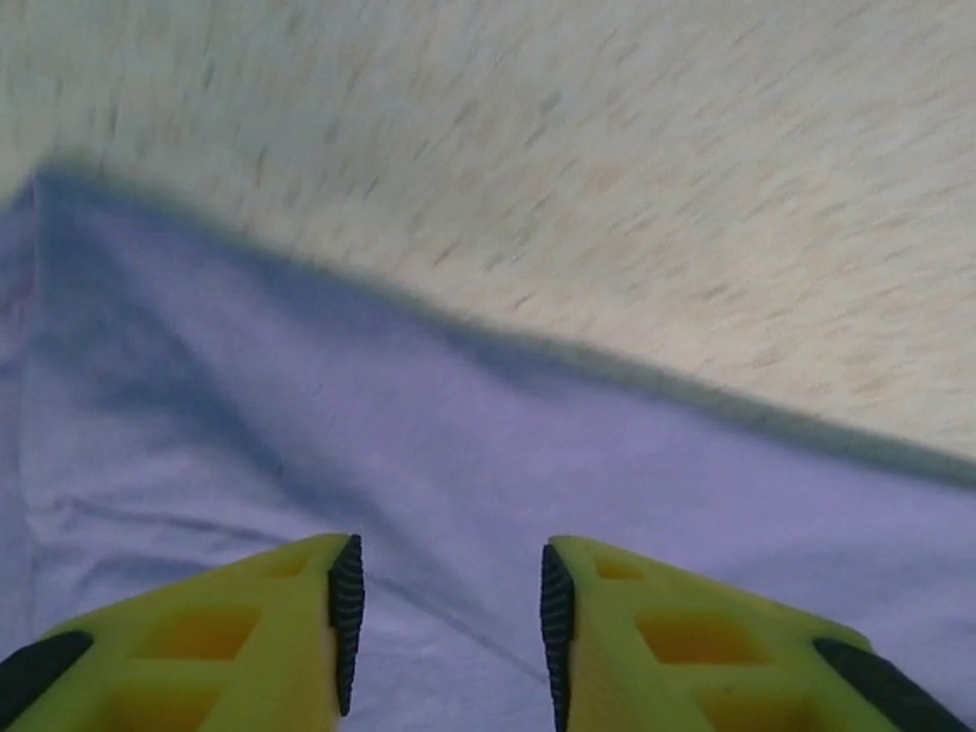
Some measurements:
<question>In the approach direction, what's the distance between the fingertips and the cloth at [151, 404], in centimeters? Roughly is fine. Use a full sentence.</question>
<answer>Counting only the direction the gripper points, the cloth at [151, 404] is ahead of the jaw tips by 8 centimeters.</answer>
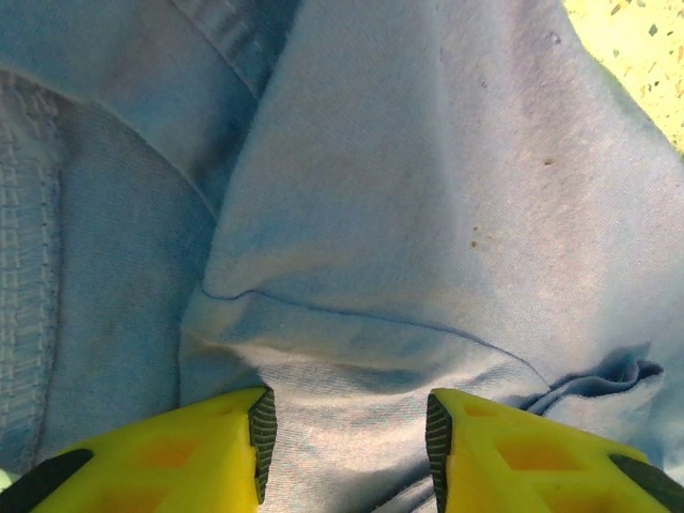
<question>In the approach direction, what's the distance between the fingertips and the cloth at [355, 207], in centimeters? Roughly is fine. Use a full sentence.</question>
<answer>Counting only the direction the gripper points, the cloth at [355, 207] is ahead of the jaw tips by 1 centimeter.</answer>
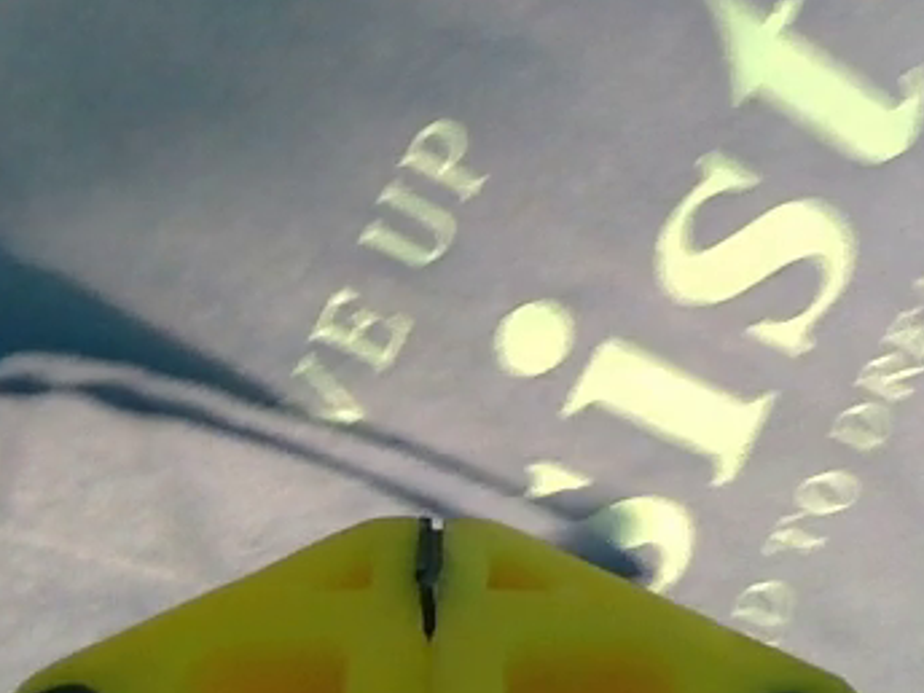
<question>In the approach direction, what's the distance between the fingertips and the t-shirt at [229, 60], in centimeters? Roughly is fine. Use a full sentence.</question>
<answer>Counting only the direction the gripper points, the t-shirt at [229, 60] is ahead of the jaw tips by 5 centimeters.</answer>
